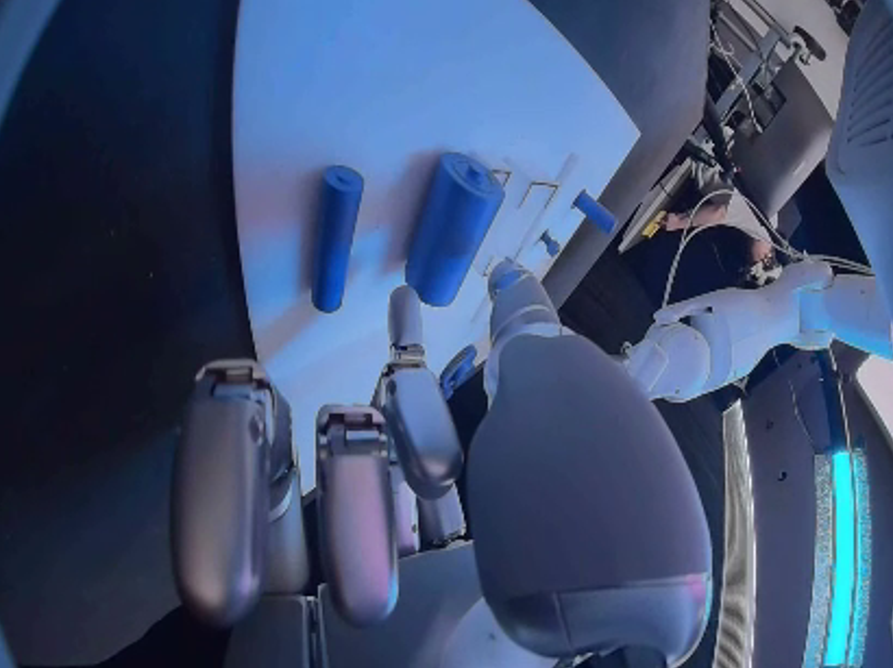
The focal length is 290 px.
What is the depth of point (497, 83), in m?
0.105
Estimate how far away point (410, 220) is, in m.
0.136
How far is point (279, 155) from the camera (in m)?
0.070
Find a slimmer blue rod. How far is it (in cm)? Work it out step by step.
Pixel: (336, 238)
Opposite edges: (327, 312), (344, 165)
Size in pixels = √((344 - 327)² + (312 - 165)²) = 148 px
True size ≈ 4.9 cm
Depth = focal length × true size / size in pixels = 290 × 4.9 / 148 = 9.6 cm
